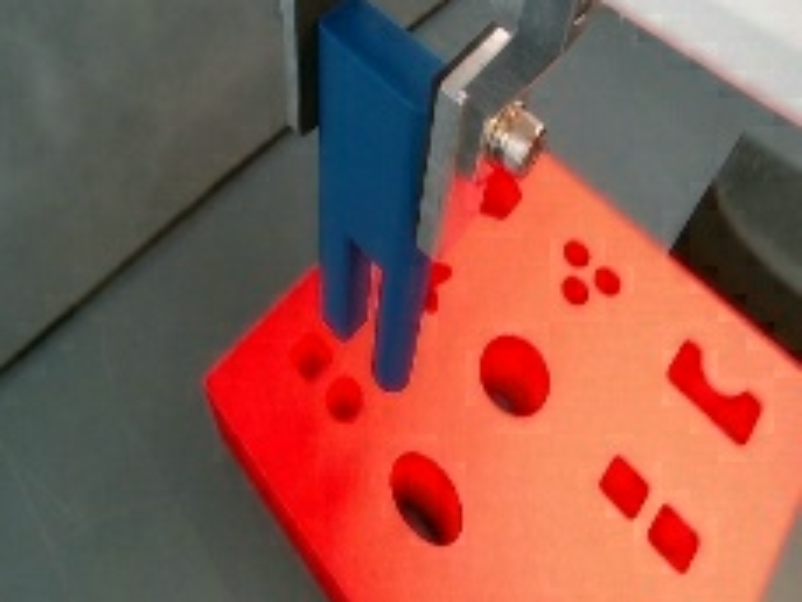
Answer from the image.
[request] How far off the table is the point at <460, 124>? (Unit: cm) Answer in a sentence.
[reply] Its height is 22 centimeters.
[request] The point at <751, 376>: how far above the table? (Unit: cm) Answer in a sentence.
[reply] It's 5 centimeters up.
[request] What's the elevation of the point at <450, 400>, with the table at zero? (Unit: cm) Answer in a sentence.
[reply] It's 5 centimeters up.
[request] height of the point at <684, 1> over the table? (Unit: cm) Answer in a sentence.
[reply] It's 26 centimeters up.
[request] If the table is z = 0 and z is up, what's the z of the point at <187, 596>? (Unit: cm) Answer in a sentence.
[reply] Its height is 0 centimeters.
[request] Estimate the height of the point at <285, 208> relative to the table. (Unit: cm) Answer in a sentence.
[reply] Its height is 0 centimeters.
